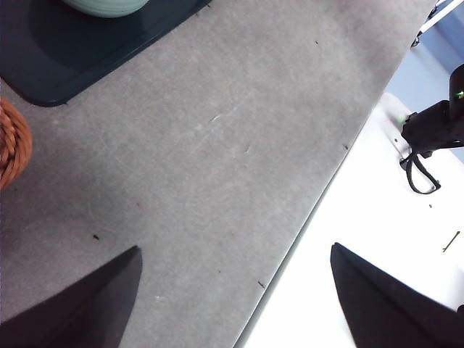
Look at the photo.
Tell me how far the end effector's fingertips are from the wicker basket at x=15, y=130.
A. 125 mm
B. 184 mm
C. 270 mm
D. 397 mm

B

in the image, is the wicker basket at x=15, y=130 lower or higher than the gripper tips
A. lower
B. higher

B

